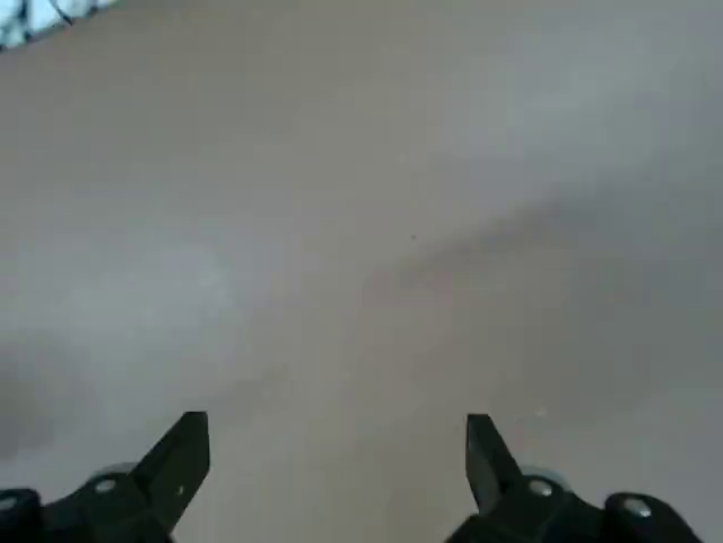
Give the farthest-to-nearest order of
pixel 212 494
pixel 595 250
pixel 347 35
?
1. pixel 212 494
2. pixel 595 250
3. pixel 347 35

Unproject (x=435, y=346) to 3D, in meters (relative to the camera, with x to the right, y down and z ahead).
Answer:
(0.071, 0.068, 0.437)

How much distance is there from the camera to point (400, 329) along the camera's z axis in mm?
434

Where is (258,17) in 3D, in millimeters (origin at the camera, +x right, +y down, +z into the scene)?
(-95, -235, 393)

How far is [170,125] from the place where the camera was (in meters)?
0.405

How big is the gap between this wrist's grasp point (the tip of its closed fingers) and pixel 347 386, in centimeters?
29.1

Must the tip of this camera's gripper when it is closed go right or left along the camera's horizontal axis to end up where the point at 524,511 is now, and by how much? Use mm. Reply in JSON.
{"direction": "right", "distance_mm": 41}

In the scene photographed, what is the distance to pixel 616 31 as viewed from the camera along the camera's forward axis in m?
0.399

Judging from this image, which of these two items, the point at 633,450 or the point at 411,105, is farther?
the point at 633,450

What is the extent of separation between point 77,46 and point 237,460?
422 mm

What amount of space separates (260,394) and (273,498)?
11.4 centimetres

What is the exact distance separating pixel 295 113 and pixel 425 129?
0.399 ft

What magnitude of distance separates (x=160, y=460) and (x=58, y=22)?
0.457 meters

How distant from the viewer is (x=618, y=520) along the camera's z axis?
0.087m

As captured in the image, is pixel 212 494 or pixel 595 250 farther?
pixel 212 494

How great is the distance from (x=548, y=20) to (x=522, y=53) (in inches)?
1.45

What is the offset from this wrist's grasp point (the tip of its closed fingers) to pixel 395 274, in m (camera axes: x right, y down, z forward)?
(0.040, -0.054, 0.271)

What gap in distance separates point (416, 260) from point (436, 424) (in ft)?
0.556

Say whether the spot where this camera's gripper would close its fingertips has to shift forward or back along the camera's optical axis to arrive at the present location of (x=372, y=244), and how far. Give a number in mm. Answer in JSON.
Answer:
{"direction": "forward", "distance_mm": 266}

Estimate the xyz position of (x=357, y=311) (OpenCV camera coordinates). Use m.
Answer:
(-0.006, 0.033, 0.431)

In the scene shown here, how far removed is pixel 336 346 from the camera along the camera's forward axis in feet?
1.430

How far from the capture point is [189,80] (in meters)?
0.400

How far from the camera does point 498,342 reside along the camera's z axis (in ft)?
1.432

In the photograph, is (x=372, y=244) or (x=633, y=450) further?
(x=633, y=450)

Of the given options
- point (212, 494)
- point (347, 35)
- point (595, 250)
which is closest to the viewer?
point (347, 35)

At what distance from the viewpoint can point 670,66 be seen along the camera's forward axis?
1.325 feet

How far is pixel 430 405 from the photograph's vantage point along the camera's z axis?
44.4 cm
